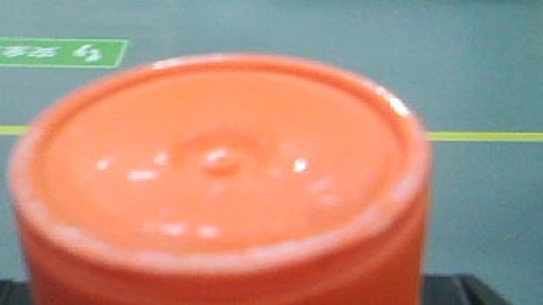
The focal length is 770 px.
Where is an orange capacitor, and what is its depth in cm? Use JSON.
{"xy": [219, 207], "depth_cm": 7.8}
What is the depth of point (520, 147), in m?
2.231
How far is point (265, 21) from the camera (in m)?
3.201
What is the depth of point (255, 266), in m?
0.070
